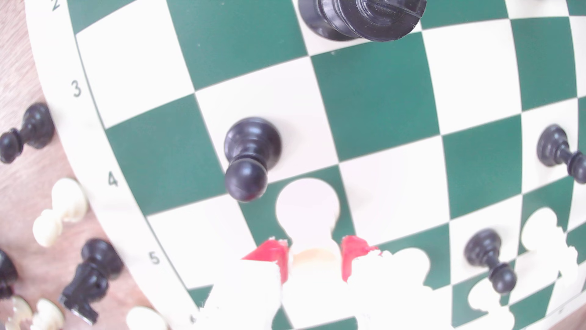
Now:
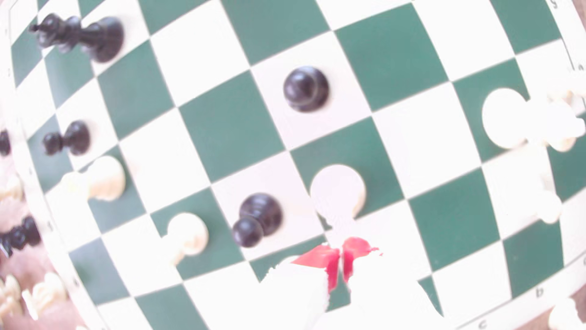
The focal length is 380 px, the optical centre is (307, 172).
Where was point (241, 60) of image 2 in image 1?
[517, 102]
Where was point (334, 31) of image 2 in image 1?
[578, 98]
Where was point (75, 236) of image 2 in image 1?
[212, 273]
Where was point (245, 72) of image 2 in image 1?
[517, 116]
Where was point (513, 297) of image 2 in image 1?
[580, 293]
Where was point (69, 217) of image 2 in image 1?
[204, 250]
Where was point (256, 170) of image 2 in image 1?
[495, 210]
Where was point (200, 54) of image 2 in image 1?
[482, 80]
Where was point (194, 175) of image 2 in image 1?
[437, 212]
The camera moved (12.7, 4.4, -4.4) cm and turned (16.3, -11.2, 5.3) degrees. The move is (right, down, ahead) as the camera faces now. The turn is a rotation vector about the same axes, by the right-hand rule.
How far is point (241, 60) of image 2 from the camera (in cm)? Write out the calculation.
Same point in image 1: (517, 102)
Lens distortion: too large to triangulate
Depth by eye ≈ 15.0 cm
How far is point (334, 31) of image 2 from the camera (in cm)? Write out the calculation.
Same point in image 1: (578, 98)
Lens distortion: too large to triangulate
Depth by eye ≈ 14.4 cm
